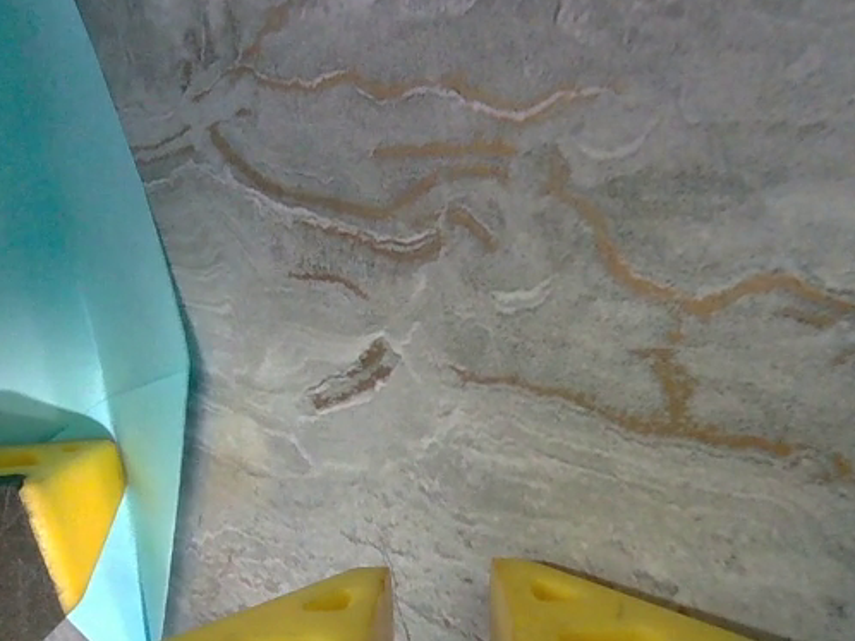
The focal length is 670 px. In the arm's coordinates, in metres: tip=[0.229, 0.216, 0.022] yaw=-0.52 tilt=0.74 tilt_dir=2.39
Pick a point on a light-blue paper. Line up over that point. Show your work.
Light-blue paper: at (33, 329)
Spot straight below the gripper: (483, 566)
Offset right in the picture: about -0.127 m
Offset up in the picture: about 0.019 m
Picture right, in the arm's axes = (cos(yaw), sin(yaw)) = (cos(-0.52), sin(-0.52)) = (0.868, -0.497)
Picture up, in the arm's axes = (-sin(yaw), cos(yaw)) = (0.497, 0.868)
Move = offset right * picture right + offset up * picture up = -0.127 * (0.868, -0.497) + 0.019 * (0.497, 0.868) = (-0.101, 0.080) m
Target = tip + move = (0.229, 0.216) + (-0.101, 0.080) = (0.128, 0.296) m
Length of the move = sqrt((-0.101)^2 + 0.080^2) = 0.129 m
Lined up before moving (within 0.02 m)? 0.129 >= 0.02, so no
